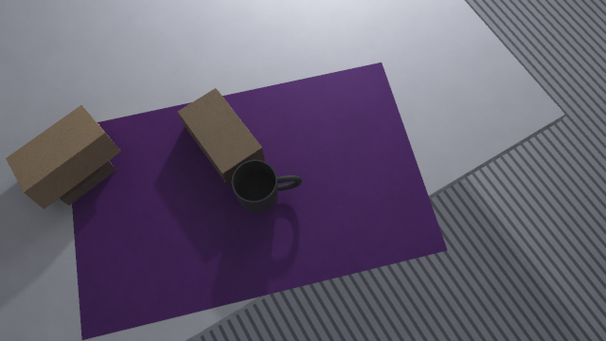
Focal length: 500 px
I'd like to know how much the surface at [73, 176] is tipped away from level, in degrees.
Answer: approx. 67 deg
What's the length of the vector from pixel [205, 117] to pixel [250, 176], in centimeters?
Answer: approx. 12.2 cm
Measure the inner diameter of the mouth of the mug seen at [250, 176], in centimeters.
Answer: approx. 6.6 cm
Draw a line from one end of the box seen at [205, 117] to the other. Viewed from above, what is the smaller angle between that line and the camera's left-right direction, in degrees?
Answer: approx. 54 deg
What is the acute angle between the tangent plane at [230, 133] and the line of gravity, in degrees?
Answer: approx. 90 deg
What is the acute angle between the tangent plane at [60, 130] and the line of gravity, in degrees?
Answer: approx. 67 deg
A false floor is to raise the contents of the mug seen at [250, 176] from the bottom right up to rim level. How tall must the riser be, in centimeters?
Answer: approx. 5.7 cm
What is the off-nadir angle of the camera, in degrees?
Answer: approx. 21 deg
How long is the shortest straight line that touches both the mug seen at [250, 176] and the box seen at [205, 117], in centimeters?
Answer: approx. 0.8 cm
